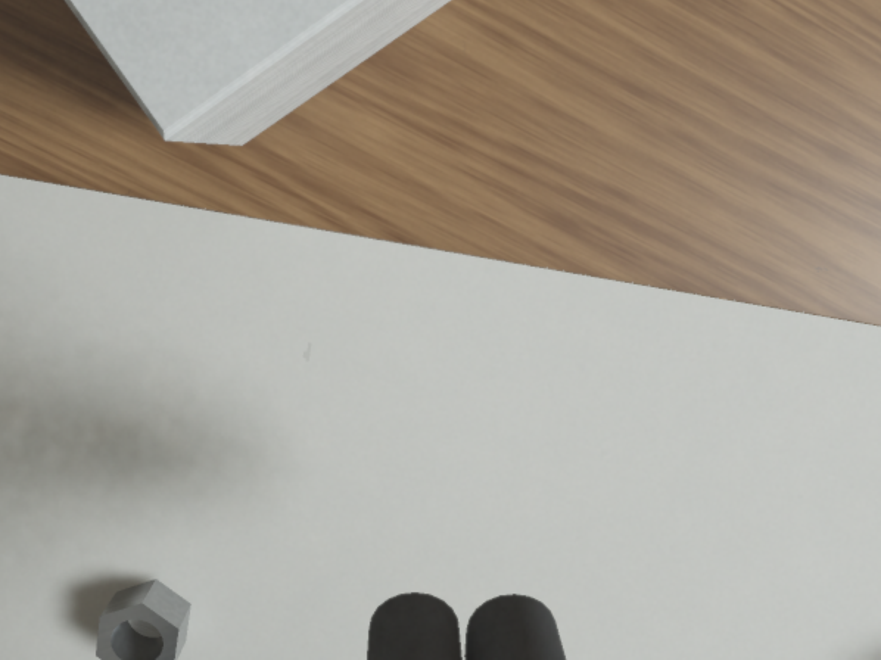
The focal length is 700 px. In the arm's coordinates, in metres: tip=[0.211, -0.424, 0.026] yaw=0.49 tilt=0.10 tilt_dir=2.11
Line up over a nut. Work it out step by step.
Nut: at (148, 607)
Spot straight below the gripper: (445, 491)
Gap right in the picture ≈ -0.060 m
Gap up in the picture ≈ -0.023 m
Picture right, in the arm's axes = (cos(yaw), sin(yaw)) = (cos(0.49), sin(0.49)) = (0.882, 0.471)
Picture up, in the arm's axes = (-sin(yaw), cos(yaw)) = (-0.471, 0.882)
Move = gap right · picture right + gap up · picture up = -0.060 · (0.882, 0.471) + (-0.023) · (-0.471, 0.882) = (-0.042, -0.049) m
Goal = tip + move = (0.211, -0.424) + (-0.042, -0.049) = (0.169, -0.473) m
Distance to move = √((-0.042)² + (-0.049)²) = 0.065 m
Lined up already (within 0.02 m)? 0.065 ≥ 0.02, so no
